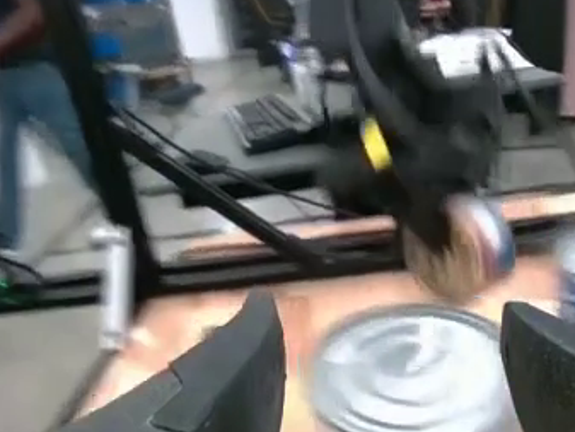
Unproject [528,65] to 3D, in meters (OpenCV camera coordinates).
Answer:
(0.473, -0.295, 1.043)

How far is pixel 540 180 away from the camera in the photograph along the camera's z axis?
117.05 inches

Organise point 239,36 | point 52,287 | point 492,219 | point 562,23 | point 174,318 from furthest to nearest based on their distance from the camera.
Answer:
point 239,36, point 562,23, point 52,287, point 174,318, point 492,219

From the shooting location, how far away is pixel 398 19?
1.299 feet

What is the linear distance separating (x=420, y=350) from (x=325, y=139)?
0.891 metres

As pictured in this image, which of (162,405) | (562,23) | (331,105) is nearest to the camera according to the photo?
(162,405)

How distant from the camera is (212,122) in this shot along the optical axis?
1444 millimetres

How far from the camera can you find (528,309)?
94 mm

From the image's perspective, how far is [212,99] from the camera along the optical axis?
4.885 metres

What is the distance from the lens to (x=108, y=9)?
526.3 centimetres

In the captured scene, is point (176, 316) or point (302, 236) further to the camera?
point (302, 236)

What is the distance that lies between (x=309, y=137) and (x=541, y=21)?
9.383 ft

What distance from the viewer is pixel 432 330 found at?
0.748 feet

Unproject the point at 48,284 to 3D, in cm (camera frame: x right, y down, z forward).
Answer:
(-33.9, 9.8, 82.5)

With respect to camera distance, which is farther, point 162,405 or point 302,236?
point 302,236

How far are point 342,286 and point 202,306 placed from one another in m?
0.181

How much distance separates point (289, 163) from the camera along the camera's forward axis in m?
1.002

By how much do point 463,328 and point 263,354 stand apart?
0.524 ft

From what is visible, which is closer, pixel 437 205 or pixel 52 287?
pixel 437 205

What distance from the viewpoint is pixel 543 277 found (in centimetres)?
62.9

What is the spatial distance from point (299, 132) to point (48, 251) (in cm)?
252.2

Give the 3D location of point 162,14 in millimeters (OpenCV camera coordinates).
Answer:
(-1121, -1840, 5208)

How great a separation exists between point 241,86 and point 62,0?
14.874 ft
